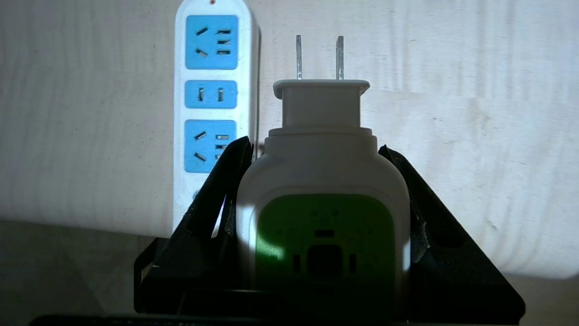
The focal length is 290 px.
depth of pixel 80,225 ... 24.5 cm
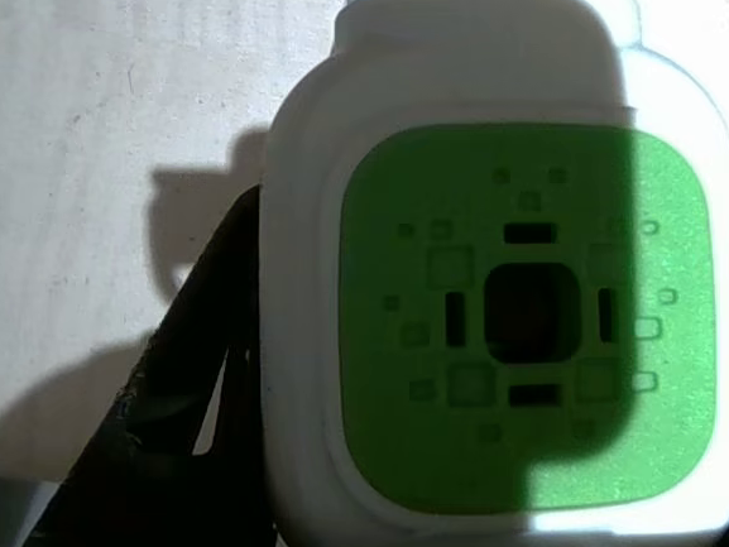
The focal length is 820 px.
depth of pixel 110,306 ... 23.8 cm
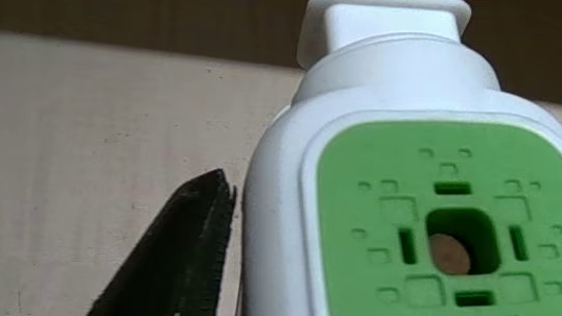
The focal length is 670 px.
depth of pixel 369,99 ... 9.1 cm
